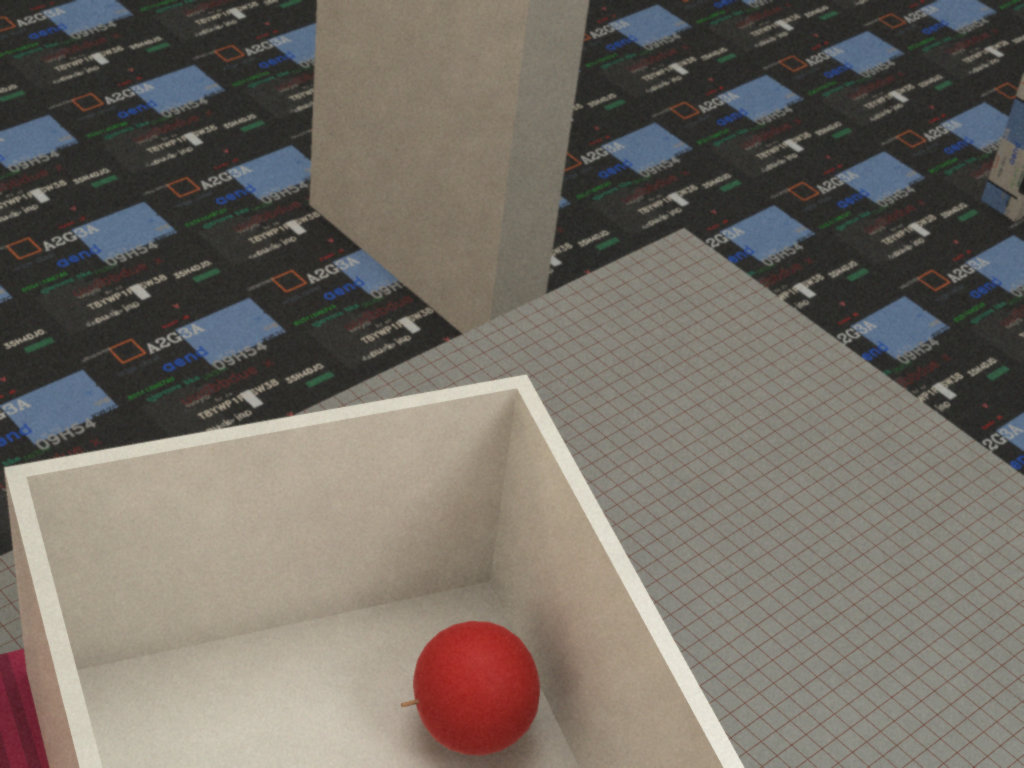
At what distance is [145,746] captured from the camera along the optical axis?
107.5 cm

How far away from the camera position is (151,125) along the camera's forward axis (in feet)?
10.061

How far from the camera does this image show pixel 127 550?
3.473ft

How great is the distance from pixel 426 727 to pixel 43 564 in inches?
9.79

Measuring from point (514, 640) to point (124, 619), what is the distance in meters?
0.230

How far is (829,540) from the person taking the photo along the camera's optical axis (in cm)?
126.2

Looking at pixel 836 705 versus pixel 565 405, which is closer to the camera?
pixel 836 705

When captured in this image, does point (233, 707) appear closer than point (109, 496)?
No

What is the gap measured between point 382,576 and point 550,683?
0.409ft

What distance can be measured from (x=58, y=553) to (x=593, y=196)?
81.91 inches

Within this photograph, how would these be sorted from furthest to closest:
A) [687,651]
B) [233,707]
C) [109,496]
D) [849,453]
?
1. [849,453]
2. [687,651]
3. [233,707]
4. [109,496]

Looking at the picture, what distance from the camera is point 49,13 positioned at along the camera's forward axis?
3.285m

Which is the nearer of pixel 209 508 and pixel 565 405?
pixel 209 508

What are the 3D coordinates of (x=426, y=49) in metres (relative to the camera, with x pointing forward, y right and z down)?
(2.542, -0.116, -0.454)

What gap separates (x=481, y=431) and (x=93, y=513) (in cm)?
22.7

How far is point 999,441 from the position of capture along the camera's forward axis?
2701 mm

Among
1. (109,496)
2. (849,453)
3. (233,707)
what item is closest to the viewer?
(109,496)

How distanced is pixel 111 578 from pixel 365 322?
5.566 ft

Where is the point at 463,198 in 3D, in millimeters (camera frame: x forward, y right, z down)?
(2613, -68, -259)

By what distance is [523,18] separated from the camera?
2.357 m

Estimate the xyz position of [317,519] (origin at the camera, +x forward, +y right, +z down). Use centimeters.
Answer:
(109.9, -11.4, 7.9)

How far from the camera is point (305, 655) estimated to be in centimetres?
113.6

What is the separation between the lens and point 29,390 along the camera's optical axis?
257.4 cm
